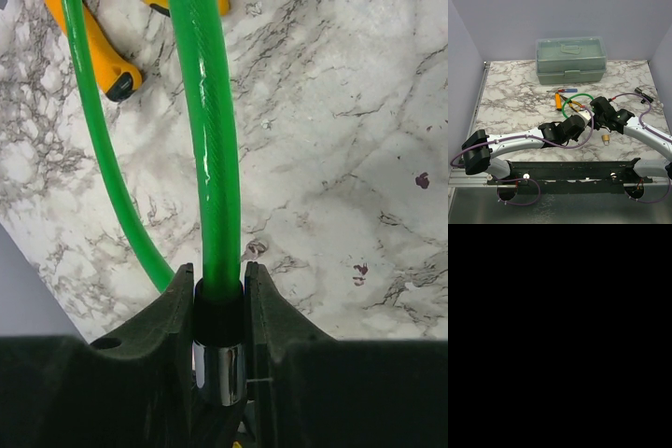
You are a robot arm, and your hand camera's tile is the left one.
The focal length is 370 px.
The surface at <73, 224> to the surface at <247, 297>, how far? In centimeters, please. 42.2 cm or so.
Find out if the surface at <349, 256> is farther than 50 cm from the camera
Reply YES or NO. NO.
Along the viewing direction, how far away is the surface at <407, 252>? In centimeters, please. 22.9 cm, roughly.
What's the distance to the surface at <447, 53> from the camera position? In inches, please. Depth: 6.7 in.
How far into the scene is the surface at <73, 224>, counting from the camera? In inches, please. Looks like 19.2 in.
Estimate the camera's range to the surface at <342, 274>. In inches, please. Looks like 10.6 in.
